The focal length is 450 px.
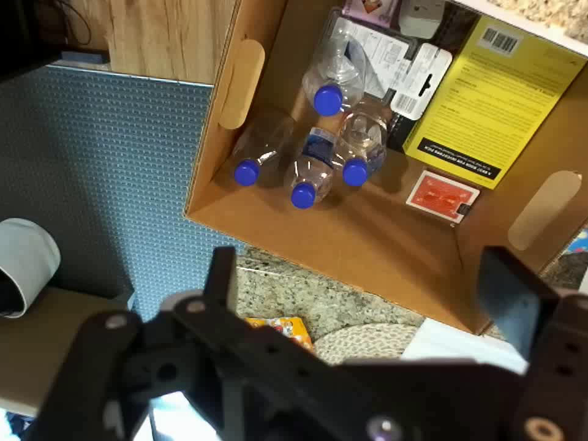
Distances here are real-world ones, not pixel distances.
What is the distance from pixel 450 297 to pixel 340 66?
0.320m

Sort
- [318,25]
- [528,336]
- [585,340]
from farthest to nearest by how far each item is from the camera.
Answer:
[318,25] → [528,336] → [585,340]

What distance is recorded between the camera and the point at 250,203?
1.977 ft

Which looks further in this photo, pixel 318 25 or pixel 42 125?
pixel 42 125

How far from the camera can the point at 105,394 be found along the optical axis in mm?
84

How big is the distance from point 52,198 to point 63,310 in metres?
0.546

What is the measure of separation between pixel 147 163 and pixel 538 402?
6.146ft

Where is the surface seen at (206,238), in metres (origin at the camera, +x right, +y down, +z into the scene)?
(-0.391, 0.080, 1.980)

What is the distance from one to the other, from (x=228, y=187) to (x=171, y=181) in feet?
4.304

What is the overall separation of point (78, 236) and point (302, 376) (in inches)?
89.44

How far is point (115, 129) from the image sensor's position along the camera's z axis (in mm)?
1758

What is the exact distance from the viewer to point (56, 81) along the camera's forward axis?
168.7 centimetres

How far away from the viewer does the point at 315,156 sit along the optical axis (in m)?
0.618

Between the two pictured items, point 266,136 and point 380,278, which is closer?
point 380,278

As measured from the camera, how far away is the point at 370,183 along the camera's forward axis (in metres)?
0.735

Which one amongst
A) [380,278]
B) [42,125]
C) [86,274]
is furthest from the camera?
[86,274]

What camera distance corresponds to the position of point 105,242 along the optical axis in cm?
210.2

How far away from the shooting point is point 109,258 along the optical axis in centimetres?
215.3

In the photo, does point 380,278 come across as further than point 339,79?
Yes

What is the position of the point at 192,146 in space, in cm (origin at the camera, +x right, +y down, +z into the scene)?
(-39.6, -28.8, 173.9)

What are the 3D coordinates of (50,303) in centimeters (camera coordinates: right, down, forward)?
(-119.0, 40.6, 215.2)

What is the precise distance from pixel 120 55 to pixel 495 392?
1758 millimetres

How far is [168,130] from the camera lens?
1718 mm
